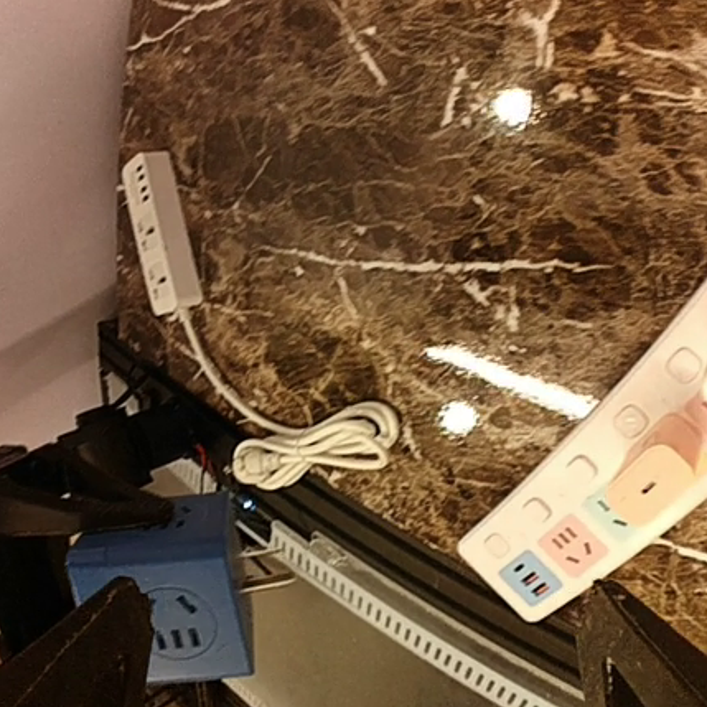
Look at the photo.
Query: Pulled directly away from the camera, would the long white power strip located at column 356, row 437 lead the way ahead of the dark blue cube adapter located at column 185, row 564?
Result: yes
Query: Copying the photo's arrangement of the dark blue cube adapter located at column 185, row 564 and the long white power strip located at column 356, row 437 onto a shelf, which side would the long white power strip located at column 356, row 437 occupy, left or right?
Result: right
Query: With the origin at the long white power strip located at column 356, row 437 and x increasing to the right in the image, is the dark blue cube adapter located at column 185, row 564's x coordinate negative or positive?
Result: negative
